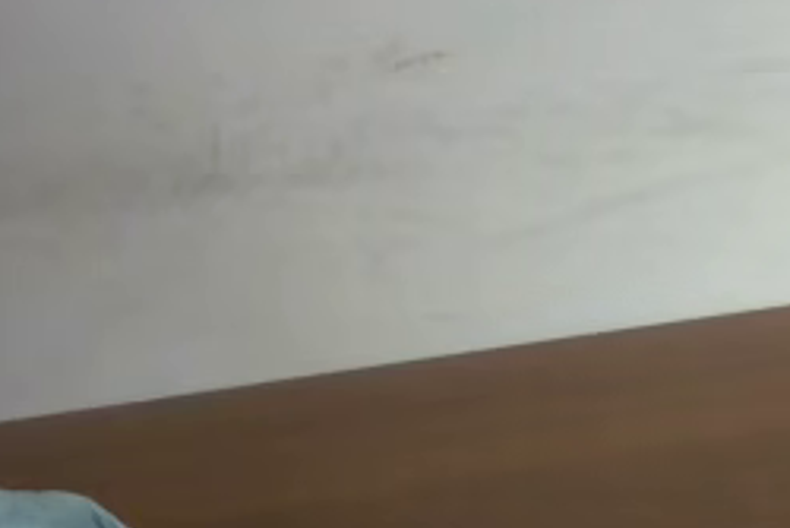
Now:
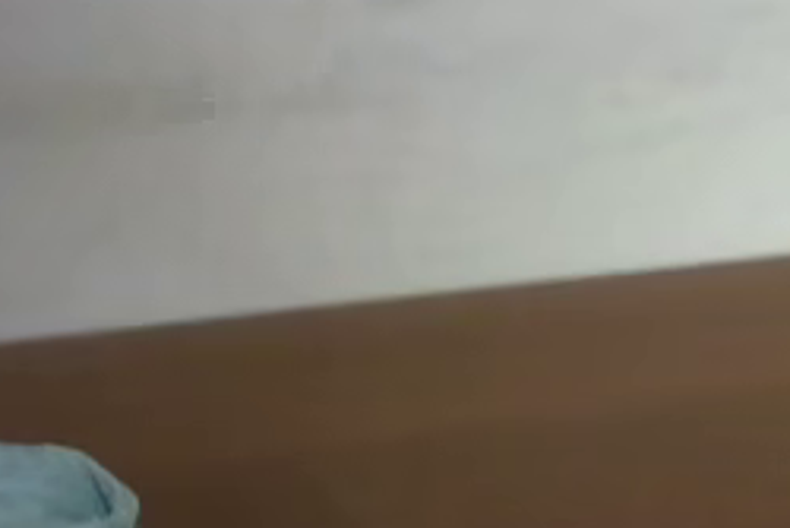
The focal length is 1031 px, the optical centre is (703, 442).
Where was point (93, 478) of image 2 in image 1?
[98, 522]
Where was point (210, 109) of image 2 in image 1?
[224, 182]
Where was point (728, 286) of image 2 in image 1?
[738, 336]
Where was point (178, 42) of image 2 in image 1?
[193, 119]
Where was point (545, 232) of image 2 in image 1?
[554, 291]
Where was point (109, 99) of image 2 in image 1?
[126, 177]
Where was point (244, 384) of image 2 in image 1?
[258, 448]
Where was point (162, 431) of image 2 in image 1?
[176, 496]
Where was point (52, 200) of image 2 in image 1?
[71, 278]
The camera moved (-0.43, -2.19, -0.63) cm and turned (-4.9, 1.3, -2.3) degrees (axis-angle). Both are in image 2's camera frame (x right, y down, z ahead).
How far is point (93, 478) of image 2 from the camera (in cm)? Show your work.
Match in image 1: (98, 522)
Lens distortion: small
With the camera's turn undone = (98, 522) rotated by (4.9, -1.3, 2.3) degrees = (66, 409)
Parallax in y = 409 - 478 = -69 px
Pixels from centre = 409 - 442 = -33 px
Depth = (focal length * move down - pixels from centre * move ahead) / parallax = (1031 * (-2.19) - (-33) * (-0.63)) / (-69) = (-2257.89 - 20.79) / (-69) = -2278.68 / (-69) = 33.0 cm
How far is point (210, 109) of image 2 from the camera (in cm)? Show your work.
Match in image 1: (224, 182)
Lens distortion: small
With the camera's turn undone = (224, 182) rotated by (4.9, -1.3, 2.3) degrees = (195, 62)
Parallax in y = 62 - 109 = -47 px
Pixels from centre = 62 - 442 = -380 px
Depth = (focal length * move down - pixels from centre * move ahead) / parallax = (1031 * (-2.19) - (-380) * (-0.63)) / (-47) = (-2257.89 - 239.4) / (-47) = -2497.29 / (-47) = 53.1 cm
